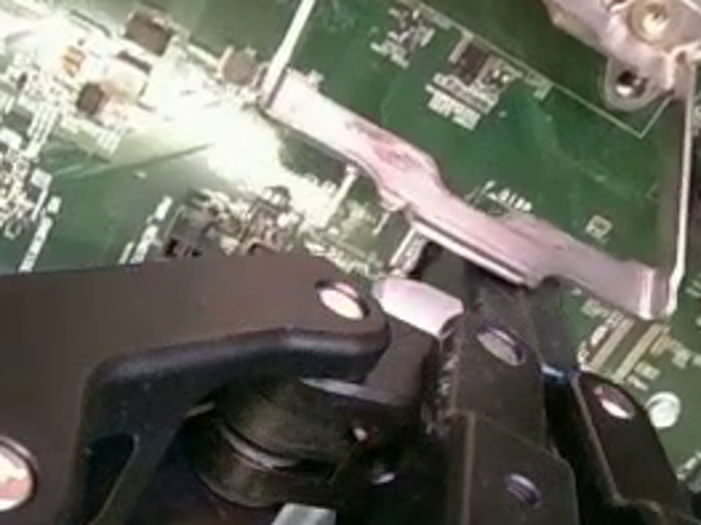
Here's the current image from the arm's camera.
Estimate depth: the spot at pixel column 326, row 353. It's 11.0 centimetres away.
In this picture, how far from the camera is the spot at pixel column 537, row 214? Roughly 19.8 centimetres.
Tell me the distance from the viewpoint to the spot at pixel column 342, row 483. I'd estimate 11.2 centimetres.
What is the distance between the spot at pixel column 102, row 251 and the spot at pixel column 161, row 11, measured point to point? Around 4.8 centimetres.
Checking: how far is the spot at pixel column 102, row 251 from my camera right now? Depth: 20.5 centimetres.
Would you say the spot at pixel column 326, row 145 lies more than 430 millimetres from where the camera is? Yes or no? no
